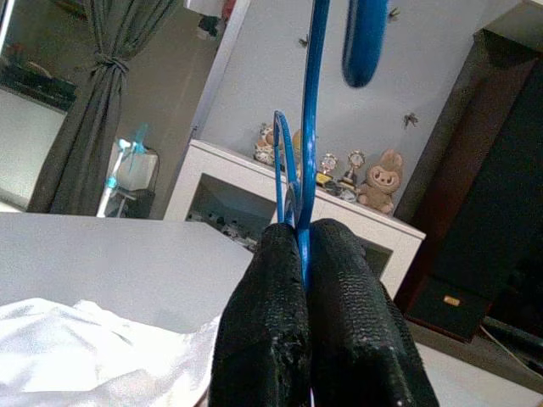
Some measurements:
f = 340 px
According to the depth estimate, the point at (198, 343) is 0.344 meters from the camera.
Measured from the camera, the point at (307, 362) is 0.057 meters away.
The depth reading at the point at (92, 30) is 1.266 meters.
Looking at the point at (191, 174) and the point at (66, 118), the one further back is the point at (66, 118).
